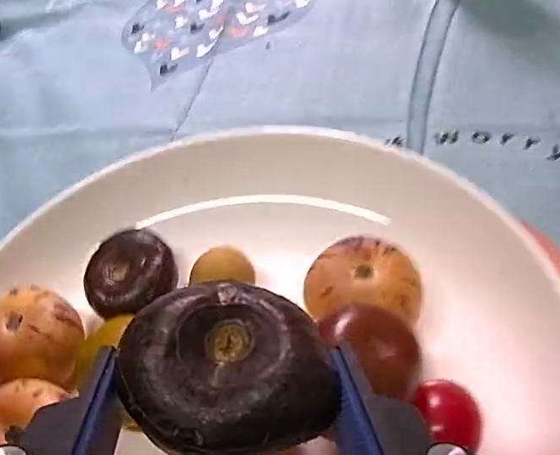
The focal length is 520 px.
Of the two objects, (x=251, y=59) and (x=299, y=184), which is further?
(x=251, y=59)

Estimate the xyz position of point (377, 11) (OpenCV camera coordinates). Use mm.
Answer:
(75, -160, 361)

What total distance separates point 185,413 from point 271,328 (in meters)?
0.03

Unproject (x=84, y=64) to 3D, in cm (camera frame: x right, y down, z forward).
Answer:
(-15.8, -13.5, 39.3)

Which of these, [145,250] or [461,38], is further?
[461,38]

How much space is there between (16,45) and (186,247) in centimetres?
36.0

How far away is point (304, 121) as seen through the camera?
0.961 feet

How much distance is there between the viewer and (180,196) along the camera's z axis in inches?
9.35

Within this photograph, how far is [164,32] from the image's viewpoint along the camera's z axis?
0.40 m

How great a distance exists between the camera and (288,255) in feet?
0.73

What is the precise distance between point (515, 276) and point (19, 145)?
1.044 ft

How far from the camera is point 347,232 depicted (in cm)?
21.8

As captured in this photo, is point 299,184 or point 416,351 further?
point 299,184

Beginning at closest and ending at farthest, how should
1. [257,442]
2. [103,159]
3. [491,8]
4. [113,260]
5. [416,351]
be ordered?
1. [257,442]
2. [416,351]
3. [113,260]
4. [103,159]
5. [491,8]

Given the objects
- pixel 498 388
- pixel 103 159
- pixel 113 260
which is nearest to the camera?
pixel 498 388

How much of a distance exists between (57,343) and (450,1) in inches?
13.86

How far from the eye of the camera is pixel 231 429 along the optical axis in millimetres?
94

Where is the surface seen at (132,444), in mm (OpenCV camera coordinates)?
(-53, 81, 177)

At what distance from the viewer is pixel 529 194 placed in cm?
22.9

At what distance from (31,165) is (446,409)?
0.943ft

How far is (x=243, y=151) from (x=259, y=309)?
0.14 m

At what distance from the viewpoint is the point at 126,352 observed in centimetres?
10.6

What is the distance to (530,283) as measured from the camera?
0.558 feet
